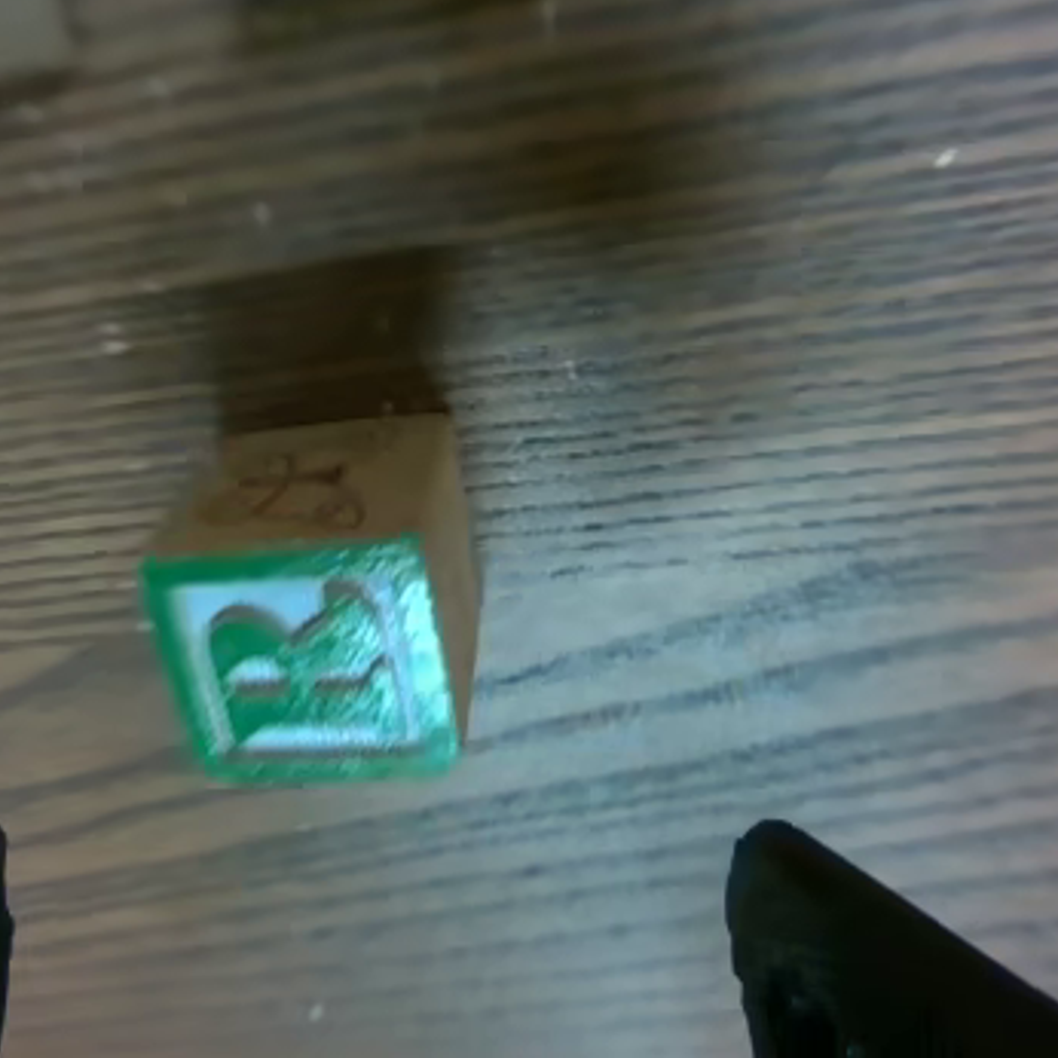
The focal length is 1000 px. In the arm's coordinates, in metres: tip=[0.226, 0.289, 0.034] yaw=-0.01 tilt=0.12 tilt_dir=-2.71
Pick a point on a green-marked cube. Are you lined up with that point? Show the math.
Green-marked cube: pixel (310, 637)
Going straight down, the gripper lands at: (403, 777)
Error right in the image ≈ -0.009 m
Error up in the image ≈ 0.017 m
Image right, in the arm's axes = (cos(yaw), sin(yaw)) = (cos(-0.01), sin(-0.01)) = (1.000, -0.010)
Image up, in the arm's axes = (-sin(yaw), cos(yaw)) = (0.010, 1.000)
Move = error right × image right + error up × image up = -0.009 × (1.000, -0.010) + 0.017 × (0.010, 1.000) = (-0.009, 0.017) m
New position = tip + move = (0.226, 0.289) + (-0.009, 0.017) = (0.217, 0.306) m
Distance to move = √((-0.009)² + 0.017²) = 0.019 m
Lined up (within 0.02 m)? 0.019 < 0.02, so yes
